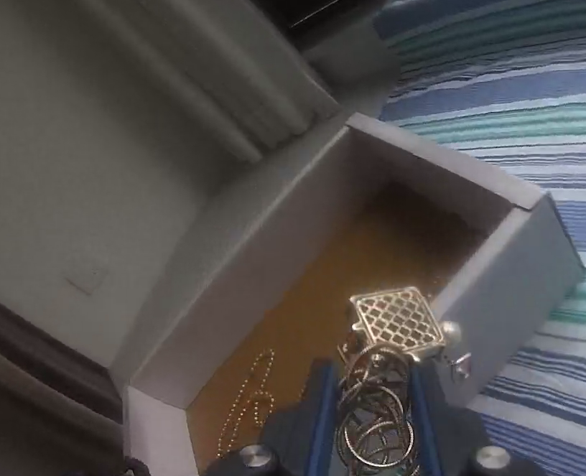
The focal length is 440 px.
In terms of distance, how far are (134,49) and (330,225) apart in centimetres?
58.5

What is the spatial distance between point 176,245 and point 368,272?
706 millimetres

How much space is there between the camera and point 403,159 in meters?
0.433

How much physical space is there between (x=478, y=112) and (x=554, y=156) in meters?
0.156

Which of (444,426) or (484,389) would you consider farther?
(484,389)

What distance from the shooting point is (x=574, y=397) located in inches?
9.67

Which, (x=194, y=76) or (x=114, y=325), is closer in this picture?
(x=194, y=76)

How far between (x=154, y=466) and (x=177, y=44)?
739mm

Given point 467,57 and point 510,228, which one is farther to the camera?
point 467,57

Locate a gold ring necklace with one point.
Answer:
(380, 437)

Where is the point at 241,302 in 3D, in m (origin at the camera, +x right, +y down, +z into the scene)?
(-0.067, 0.082, 0.566)

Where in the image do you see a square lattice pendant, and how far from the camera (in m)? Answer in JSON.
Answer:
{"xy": [398, 322], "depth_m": 0.130}

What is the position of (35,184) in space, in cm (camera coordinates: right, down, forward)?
(-60.5, -12.6, 89.8)

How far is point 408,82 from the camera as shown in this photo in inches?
27.59

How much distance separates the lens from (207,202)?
1107mm

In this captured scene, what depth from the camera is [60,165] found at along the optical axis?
0.923 metres

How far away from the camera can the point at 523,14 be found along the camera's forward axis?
0.493 m

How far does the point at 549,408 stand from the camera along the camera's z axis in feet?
0.837

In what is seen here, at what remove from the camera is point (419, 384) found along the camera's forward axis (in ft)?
0.344
